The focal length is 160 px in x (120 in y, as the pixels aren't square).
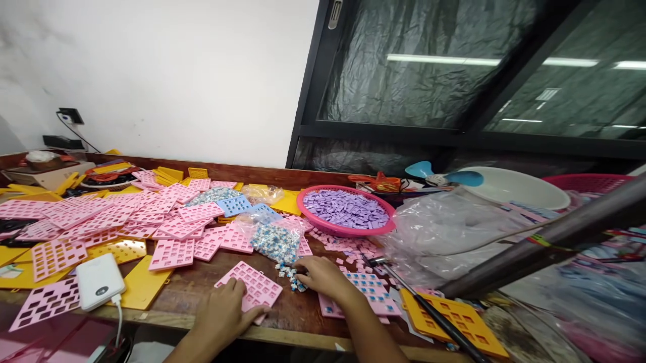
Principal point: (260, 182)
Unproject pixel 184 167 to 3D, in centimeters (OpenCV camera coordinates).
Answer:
(-43.0, -10.9, 90.2)

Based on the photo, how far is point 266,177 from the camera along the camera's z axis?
867mm

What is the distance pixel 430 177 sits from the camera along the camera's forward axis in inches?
29.21

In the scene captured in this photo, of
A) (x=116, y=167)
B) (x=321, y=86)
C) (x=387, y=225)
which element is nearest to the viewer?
(x=387, y=225)

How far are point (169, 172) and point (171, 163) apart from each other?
0.068m

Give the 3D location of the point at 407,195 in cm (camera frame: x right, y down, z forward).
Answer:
(62.2, 7.5, 68.0)

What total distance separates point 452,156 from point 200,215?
126.4cm

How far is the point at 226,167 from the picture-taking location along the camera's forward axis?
854 millimetres

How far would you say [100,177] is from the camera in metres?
0.743

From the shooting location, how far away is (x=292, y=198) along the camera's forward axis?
739 mm

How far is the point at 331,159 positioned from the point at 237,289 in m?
0.876

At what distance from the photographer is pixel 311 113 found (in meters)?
0.715

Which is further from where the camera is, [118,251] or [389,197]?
[389,197]

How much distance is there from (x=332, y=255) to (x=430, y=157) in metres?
0.918

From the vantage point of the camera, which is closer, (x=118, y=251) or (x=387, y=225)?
(x=118, y=251)

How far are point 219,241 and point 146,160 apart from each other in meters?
0.751

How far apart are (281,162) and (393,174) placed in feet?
2.021

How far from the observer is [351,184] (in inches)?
33.89

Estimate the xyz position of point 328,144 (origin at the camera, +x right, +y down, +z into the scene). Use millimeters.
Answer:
(384, -288, 915)

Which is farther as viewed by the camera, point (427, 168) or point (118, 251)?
point (427, 168)

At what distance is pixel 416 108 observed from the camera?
71.3 centimetres

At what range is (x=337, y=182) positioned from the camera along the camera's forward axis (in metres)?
0.814

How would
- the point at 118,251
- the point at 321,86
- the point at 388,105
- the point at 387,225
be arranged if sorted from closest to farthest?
the point at 118,251, the point at 387,225, the point at 321,86, the point at 388,105
